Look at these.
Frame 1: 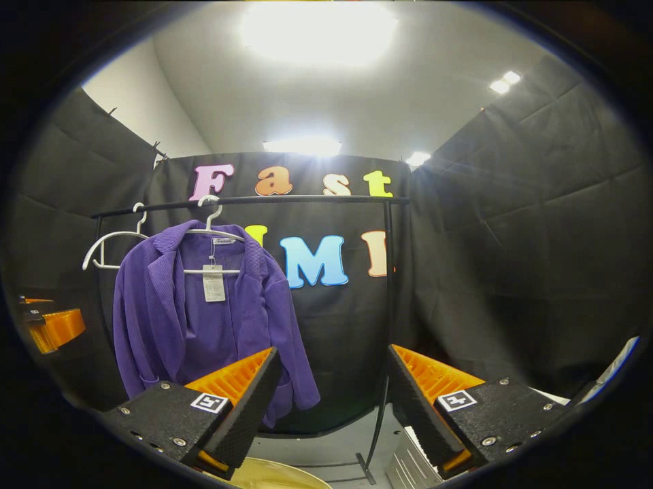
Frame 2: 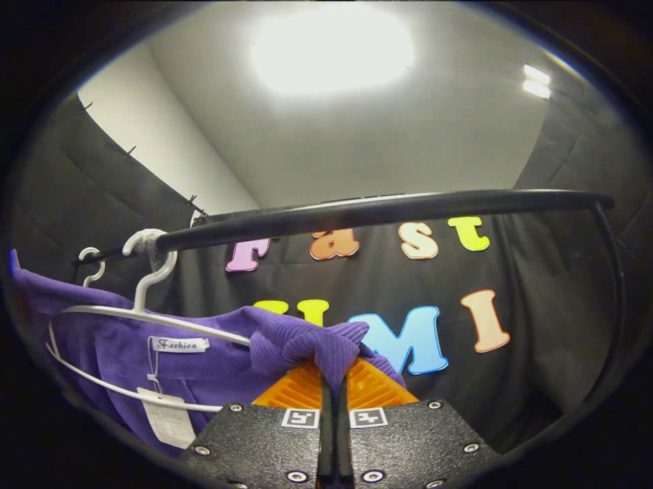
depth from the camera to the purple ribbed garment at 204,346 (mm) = 147
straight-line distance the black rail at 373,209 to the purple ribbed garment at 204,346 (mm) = 182
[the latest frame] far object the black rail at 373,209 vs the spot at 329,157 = spot at 329,157
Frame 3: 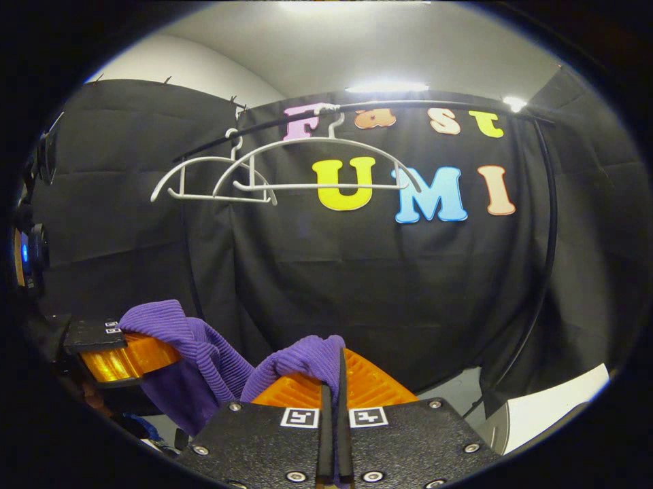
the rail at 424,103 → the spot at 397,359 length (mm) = 1178
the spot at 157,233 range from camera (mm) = 703
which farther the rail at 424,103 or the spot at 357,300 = spot at 357,300
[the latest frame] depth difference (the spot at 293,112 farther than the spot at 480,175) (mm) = 235
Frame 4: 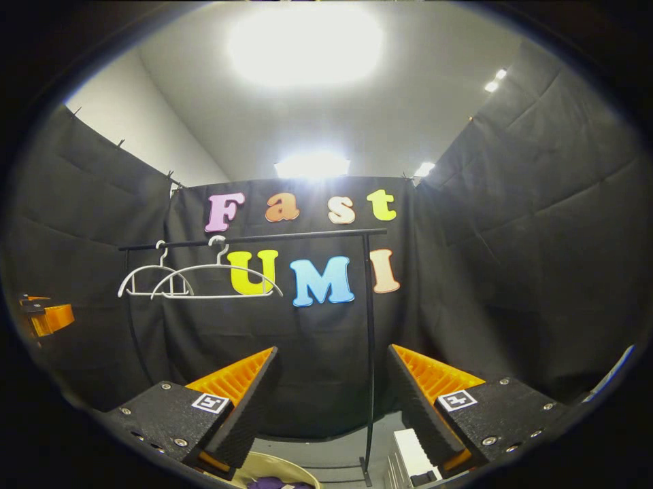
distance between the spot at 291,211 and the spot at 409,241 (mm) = 790
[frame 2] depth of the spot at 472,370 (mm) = 513
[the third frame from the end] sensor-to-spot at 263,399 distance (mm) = 74
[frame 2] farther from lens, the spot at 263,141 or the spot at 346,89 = spot at 263,141
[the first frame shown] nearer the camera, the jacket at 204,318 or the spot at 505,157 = jacket at 204,318
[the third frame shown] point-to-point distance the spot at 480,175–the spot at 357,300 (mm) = 956
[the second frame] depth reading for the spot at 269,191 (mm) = 2779
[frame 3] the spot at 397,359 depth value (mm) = 940
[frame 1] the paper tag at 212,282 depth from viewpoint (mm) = 431
